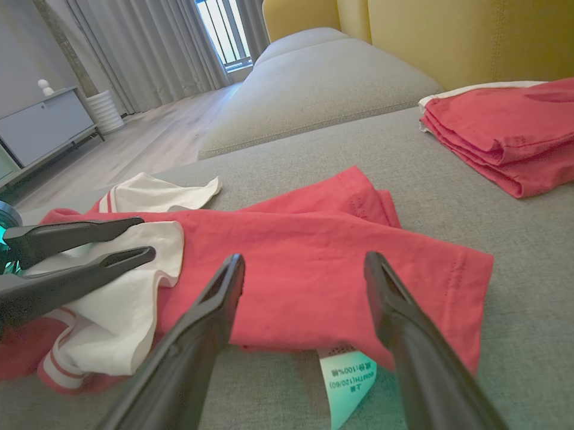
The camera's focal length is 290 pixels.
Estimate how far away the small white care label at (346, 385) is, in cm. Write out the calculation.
Actual size ≈ 2.3 cm
Edge pixels: (325, 390), (374, 381)
Size in pixels = √((374 - 325)² + (390 - 381)²) = 50 px
Depth = focal length · actual size / size in pixels = 290 · 2.3 / 50 = 13.3 cm
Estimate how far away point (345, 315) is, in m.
0.14
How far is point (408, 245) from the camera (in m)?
0.16
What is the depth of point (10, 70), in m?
2.29
